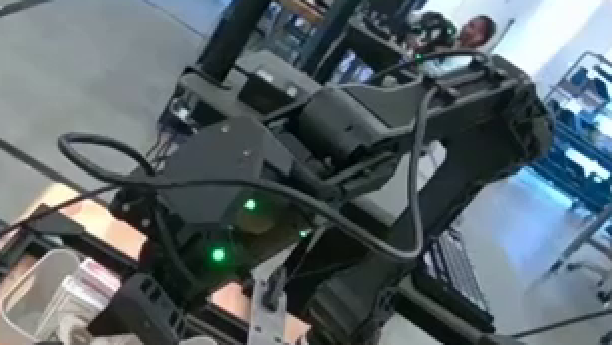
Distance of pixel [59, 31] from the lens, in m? 3.843 m.
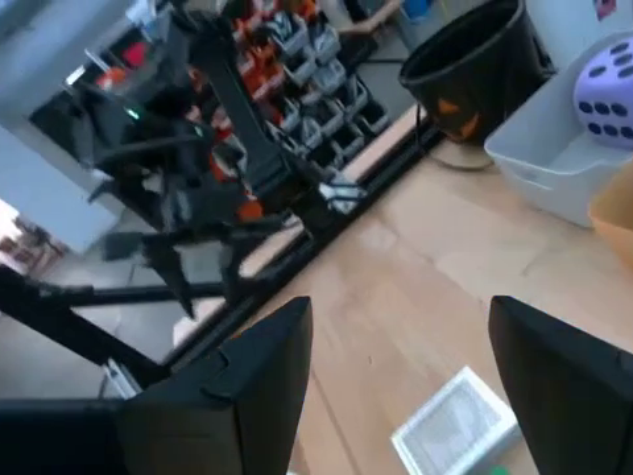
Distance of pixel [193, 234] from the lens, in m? 0.443 m.
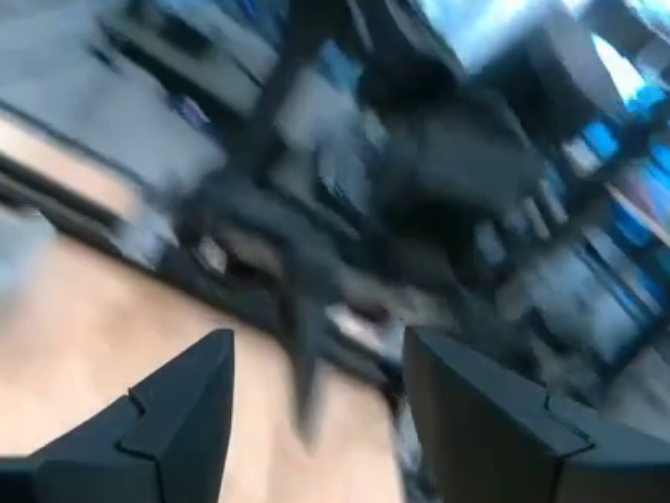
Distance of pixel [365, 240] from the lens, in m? 0.256 m.
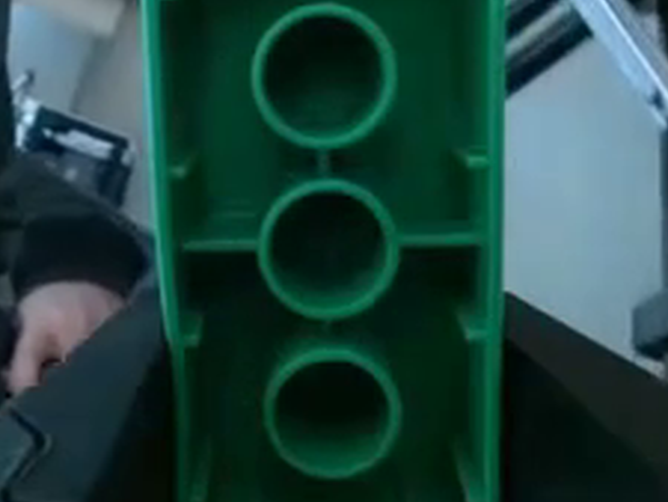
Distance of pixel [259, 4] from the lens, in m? 0.089 m.
